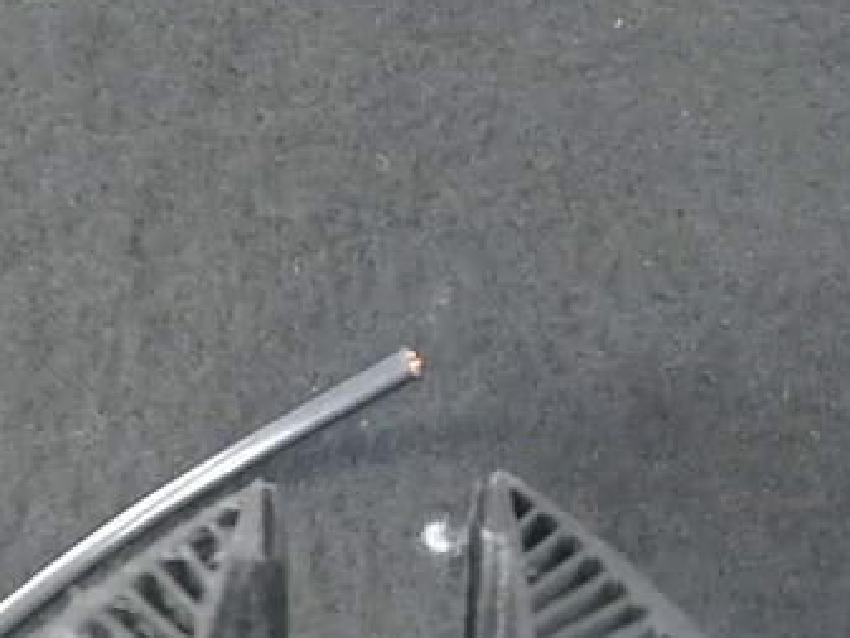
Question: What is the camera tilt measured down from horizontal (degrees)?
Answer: 68 degrees

